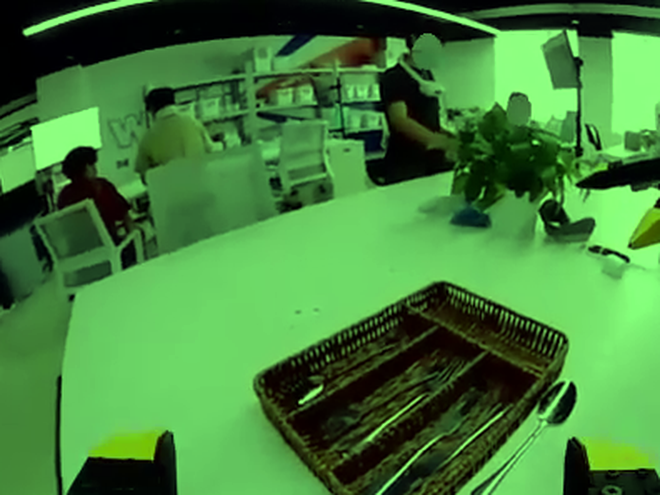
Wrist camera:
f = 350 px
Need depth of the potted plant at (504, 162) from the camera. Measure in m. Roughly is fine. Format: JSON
{"value_m": 0.73}
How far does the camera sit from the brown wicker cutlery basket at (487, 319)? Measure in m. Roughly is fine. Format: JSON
{"value_m": 0.50}
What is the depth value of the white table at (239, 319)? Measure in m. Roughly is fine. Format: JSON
{"value_m": 0.62}
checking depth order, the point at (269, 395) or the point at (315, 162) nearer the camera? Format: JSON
{"value": "point at (269, 395)"}
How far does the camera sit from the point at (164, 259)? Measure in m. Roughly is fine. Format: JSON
{"value_m": 0.96}
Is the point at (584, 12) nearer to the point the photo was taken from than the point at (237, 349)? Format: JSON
{"value": false}
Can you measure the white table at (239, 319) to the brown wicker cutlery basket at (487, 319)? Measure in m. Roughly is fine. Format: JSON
{"value_m": 0.43}
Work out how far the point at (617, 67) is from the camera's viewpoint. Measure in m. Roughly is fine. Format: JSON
{"value_m": 3.33}
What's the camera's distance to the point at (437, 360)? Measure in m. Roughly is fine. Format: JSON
{"value_m": 0.45}
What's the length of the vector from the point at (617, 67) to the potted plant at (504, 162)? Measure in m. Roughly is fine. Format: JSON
{"value_m": 5.17}
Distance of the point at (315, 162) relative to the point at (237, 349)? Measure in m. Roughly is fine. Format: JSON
{"value_m": 2.59}
